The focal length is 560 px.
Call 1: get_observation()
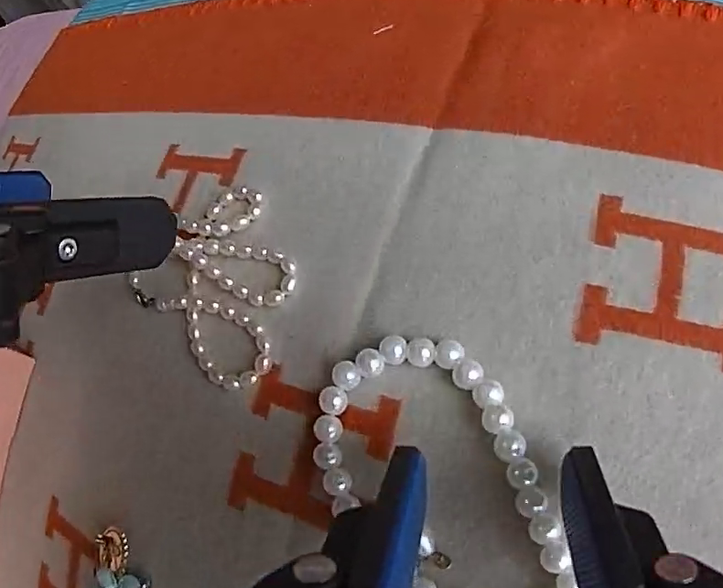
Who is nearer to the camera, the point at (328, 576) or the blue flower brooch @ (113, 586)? point at (328, 576)
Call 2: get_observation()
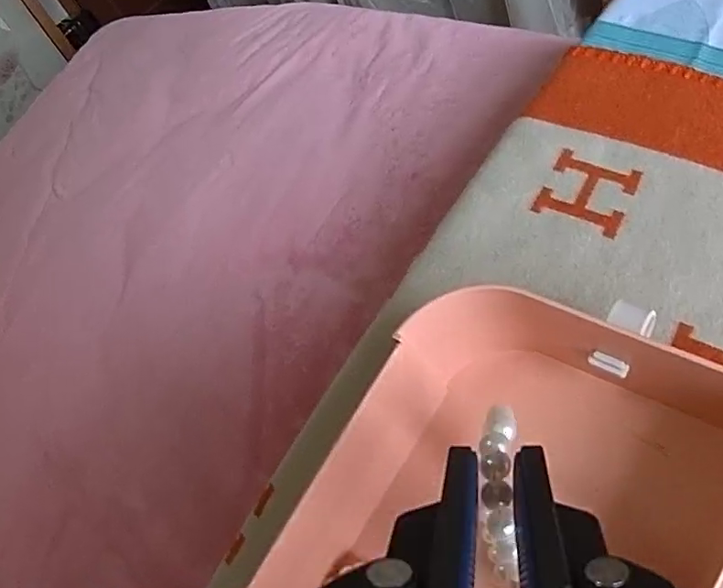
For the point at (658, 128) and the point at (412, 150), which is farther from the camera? point at (412, 150)
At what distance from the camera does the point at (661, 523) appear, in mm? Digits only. 160
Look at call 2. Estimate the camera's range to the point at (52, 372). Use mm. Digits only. 614
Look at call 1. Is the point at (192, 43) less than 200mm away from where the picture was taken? No.
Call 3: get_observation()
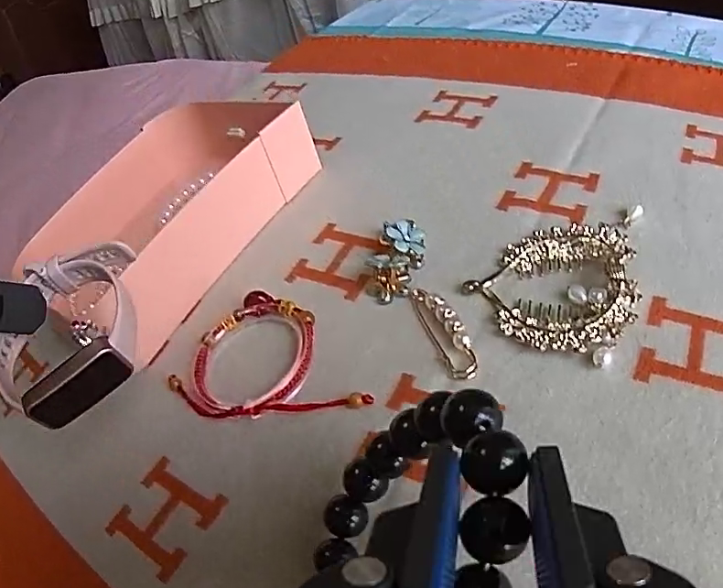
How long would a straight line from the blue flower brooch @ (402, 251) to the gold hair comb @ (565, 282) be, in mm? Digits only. 77
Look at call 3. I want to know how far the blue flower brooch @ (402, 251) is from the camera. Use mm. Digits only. 263
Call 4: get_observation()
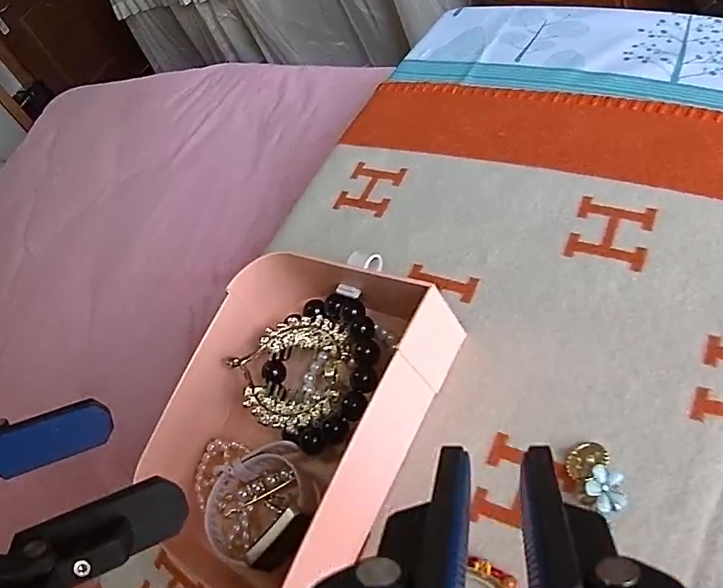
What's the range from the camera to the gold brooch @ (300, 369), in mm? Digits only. 328
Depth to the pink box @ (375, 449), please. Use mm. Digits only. 250
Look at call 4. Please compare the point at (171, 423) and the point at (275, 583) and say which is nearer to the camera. point at (275, 583)
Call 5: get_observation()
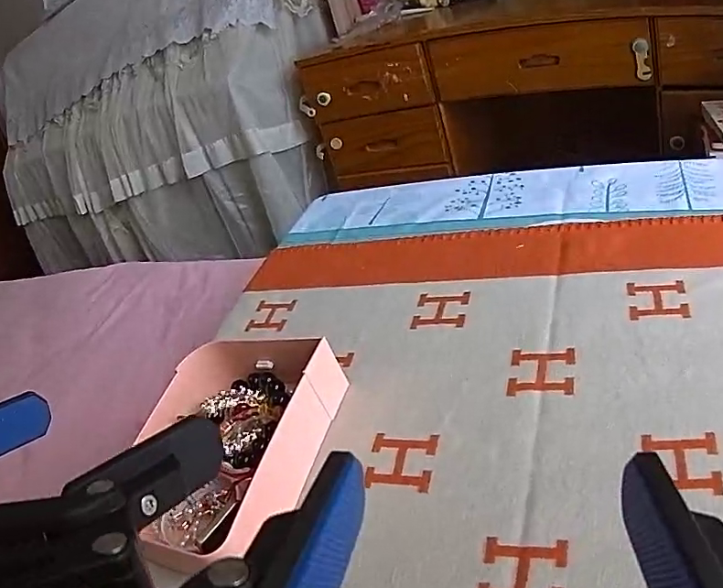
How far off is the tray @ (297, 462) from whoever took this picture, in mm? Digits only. 357
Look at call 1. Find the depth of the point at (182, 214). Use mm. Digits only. 206
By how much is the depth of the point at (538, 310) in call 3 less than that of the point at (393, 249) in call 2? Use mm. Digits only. 239
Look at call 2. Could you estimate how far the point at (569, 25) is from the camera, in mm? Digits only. 1148
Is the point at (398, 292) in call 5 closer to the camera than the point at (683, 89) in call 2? No.
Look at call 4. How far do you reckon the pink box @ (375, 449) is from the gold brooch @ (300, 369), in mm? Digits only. 92
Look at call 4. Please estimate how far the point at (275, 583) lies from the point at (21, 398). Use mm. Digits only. 689
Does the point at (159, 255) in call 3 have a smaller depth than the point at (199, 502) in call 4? Yes.
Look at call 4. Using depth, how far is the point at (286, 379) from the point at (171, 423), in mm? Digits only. 74
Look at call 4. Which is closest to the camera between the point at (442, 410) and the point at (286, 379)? point at (442, 410)
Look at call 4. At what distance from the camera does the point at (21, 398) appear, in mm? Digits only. 748
